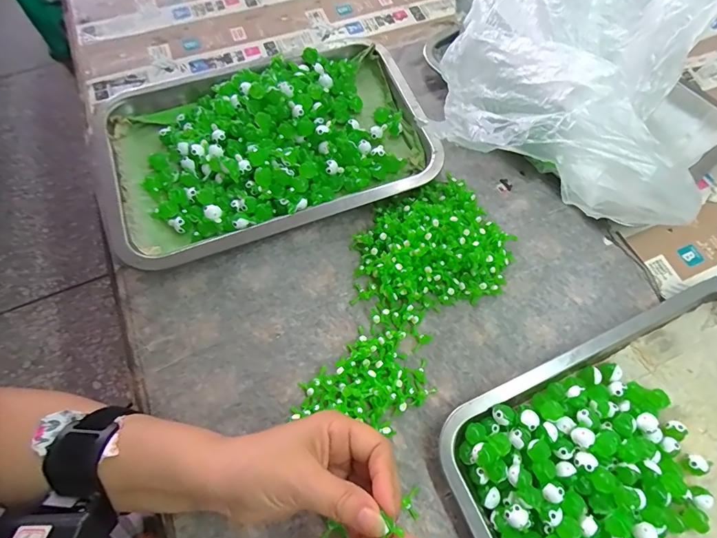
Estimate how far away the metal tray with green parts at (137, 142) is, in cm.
39.2
